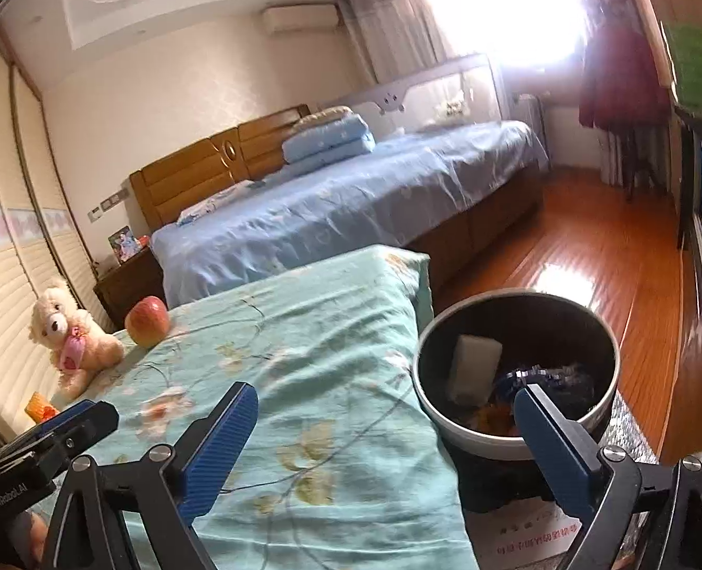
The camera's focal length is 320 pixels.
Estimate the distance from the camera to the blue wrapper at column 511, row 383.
10.7 inches

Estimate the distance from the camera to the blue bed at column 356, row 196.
33.2 inches

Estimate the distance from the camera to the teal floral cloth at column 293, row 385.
11.5 inches

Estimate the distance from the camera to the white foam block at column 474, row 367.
13.0 inches

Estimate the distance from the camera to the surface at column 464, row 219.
43.7 inches

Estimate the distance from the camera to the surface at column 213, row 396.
12.6 inches

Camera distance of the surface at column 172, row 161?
85.3 inches

